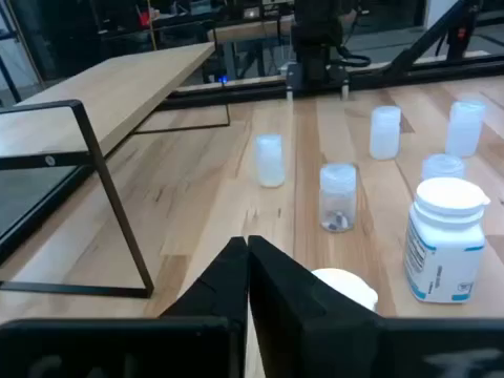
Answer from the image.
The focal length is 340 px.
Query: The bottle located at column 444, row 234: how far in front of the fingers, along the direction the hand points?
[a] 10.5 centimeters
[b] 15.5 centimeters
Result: a
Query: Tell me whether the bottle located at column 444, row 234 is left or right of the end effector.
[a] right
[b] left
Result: a
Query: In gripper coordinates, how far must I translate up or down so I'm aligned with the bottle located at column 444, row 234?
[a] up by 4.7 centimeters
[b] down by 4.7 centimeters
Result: b
